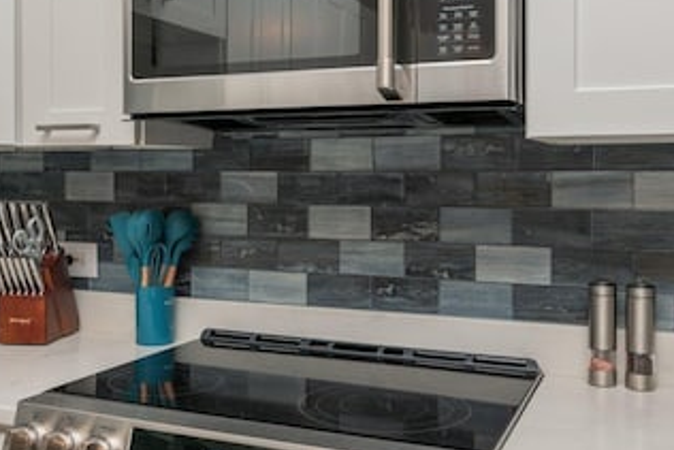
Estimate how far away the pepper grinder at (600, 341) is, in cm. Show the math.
Edge pixels: (602, 280), (602, 387)
Actual size: about 20.5 cm
Size in pixels = 387 - 280 = 107 px
Focal length: about 820 px
Depth = focal length * actual size / size in pixels = 820 * 20.5 / 107 = 157.1 cm
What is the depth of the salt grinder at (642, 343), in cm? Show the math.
Edge pixels: (640, 282), (640, 391)
Actual size: about 20.5 cm
Size in pixels = 391 - 282 = 109 px
Depth = focal length * actual size / size in pixels = 820 * 20.5 / 109 = 154.2 cm
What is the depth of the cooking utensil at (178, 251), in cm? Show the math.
Edge pixels: (176, 207), (175, 286)
Actual size: about 18.9 cm
Size in pixels = sqrt((176 - 175)^2 + (286 - 207)^2) = 79 px
Depth = focal length * actual size / size in pixels = 820 * 18.9 / 79 = 196.2 cm
